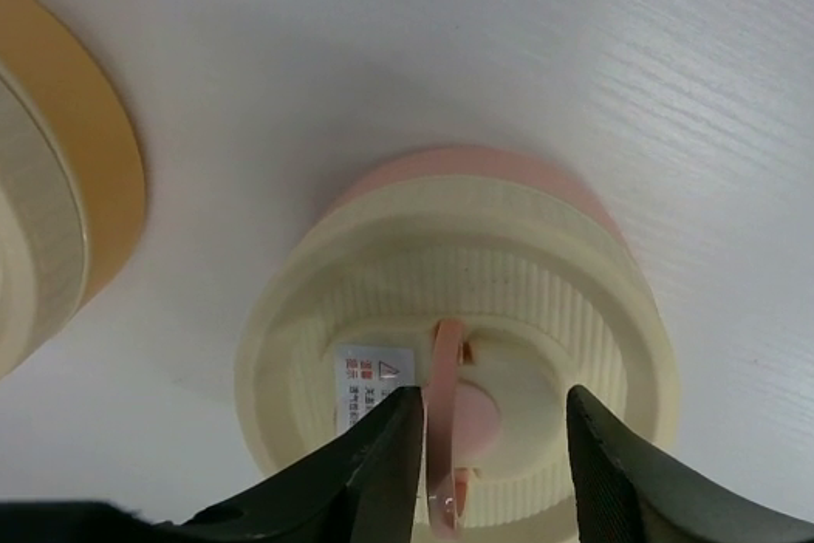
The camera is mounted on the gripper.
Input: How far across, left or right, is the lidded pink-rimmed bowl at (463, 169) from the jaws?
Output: 0.7 cm left.
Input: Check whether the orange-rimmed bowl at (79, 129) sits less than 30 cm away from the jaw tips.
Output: Yes.
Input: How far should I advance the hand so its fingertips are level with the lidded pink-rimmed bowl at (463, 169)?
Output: ~5.1 cm.
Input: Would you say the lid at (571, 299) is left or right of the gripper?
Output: Right.
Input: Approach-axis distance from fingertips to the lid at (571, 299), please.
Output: ~1.5 cm.
